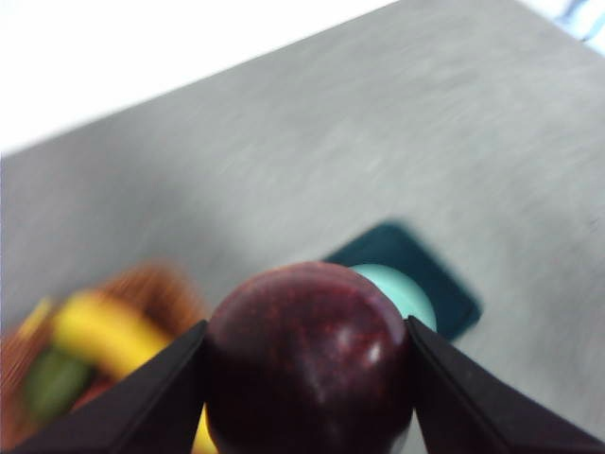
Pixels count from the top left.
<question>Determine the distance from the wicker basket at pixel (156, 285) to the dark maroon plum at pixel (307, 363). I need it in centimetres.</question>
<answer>36.7 centimetres</answer>
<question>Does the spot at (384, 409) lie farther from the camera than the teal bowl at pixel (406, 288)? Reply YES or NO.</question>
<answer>NO</answer>
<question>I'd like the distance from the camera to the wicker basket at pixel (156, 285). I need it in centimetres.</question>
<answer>42.5 centimetres</answer>
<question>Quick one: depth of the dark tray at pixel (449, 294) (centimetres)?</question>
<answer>51.3 centimetres</answer>
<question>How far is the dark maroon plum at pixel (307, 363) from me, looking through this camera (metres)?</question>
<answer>0.092 metres</answer>
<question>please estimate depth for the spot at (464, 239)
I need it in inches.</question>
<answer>22.0 inches</answer>
